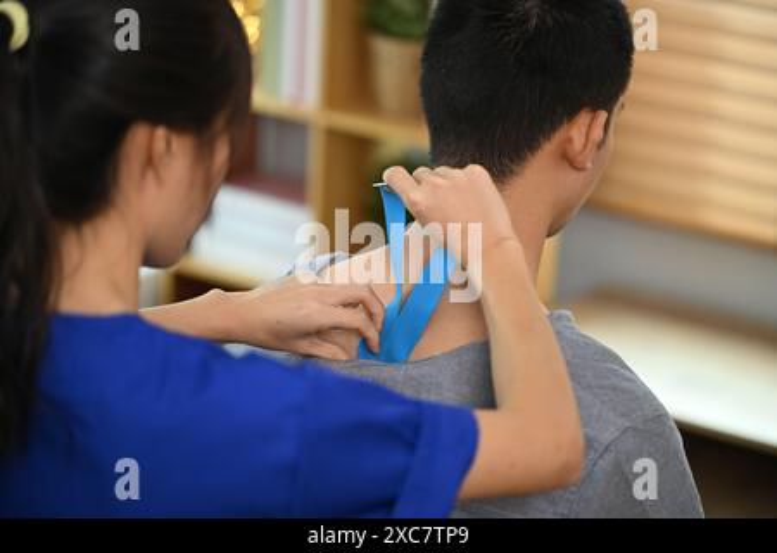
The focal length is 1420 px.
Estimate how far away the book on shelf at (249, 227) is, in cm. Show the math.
Endpoints: (205, 223), (300, 252)
Actual size: about 24.1 cm
Apparent size = sqrt((300 - 205)^2 + (252 - 223)^2) = 99 px
Distance = focal length * actual size / apparent size = 1420 * 24.1 / 99 = 345.7 cm
